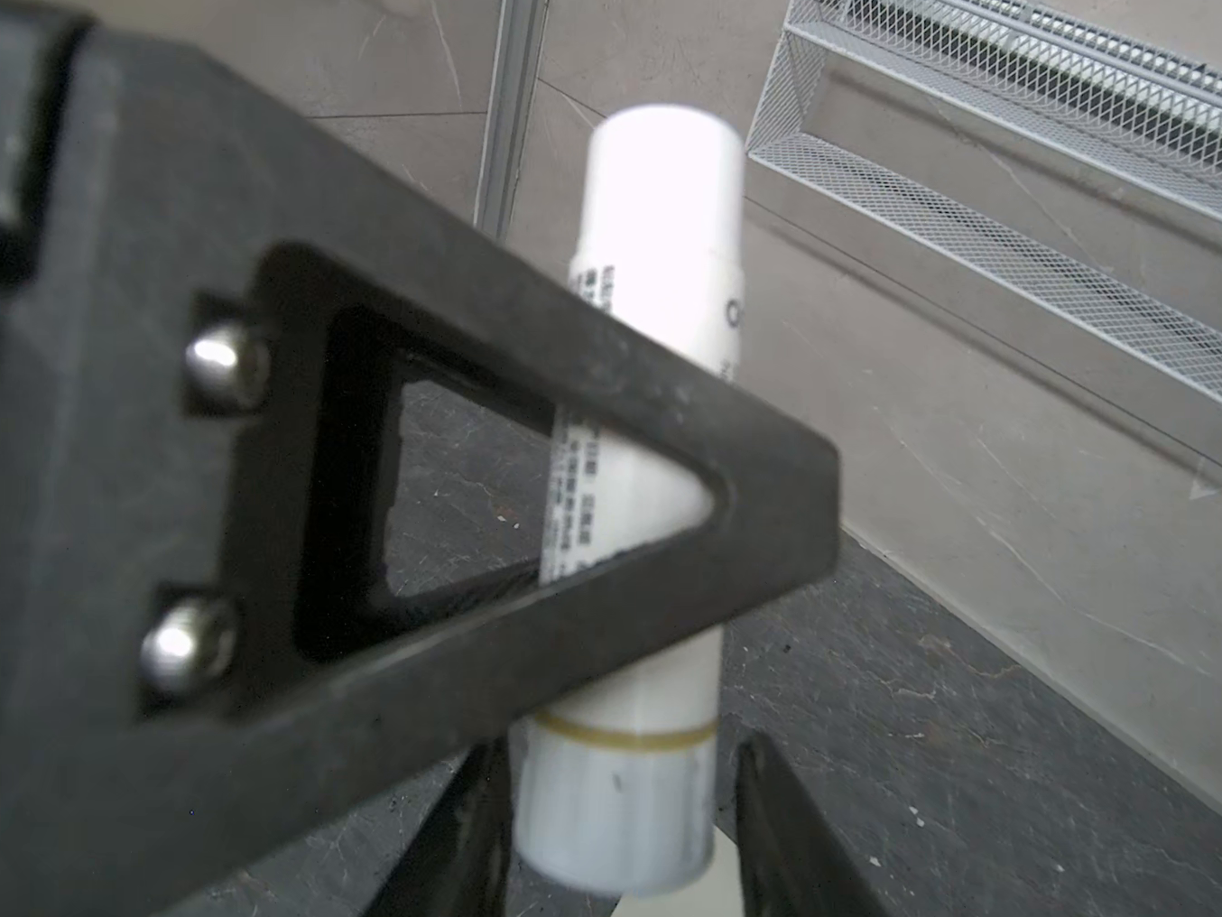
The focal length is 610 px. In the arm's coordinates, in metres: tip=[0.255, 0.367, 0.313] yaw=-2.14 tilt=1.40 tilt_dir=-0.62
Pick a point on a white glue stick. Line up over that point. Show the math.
White glue stick: at (614, 814)
Where the gripper would land: (620, 758)
Gap right in the image ~ -0.006 m
Gap up in the image ~ -0.016 m
Image right, in the arm's axes = (cos(yaw), sin(yaw)) = (cos(-2.14), sin(-2.14)) = (-0.539, -0.842)
Image up, in the arm's axes = (-sin(yaw), cos(yaw)) = (0.842, -0.539)
Move = gap right * image right + gap up * image up = -0.006 * (-0.539, -0.842) + (-0.016) * (0.842, -0.539) = (-0.010, 0.014) m
New position = tip + move = (0.255, 0.367) + (-0.010, 0.014) = (0.245, 0.381) m
Distance to move = sqrt((-0.010)**2 + 0.014**2) = 0.017 m
Lined up before moving (within 0.02 m)? 0.017 < 0.02, so yes
